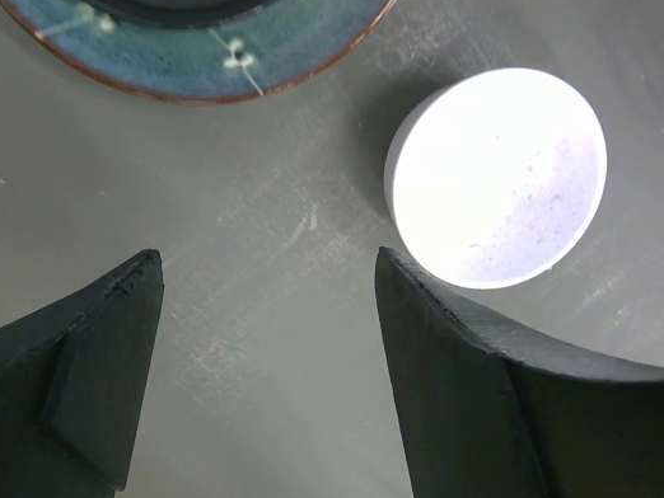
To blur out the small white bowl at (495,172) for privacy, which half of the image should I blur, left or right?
right
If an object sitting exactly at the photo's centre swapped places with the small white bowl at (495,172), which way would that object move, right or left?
right
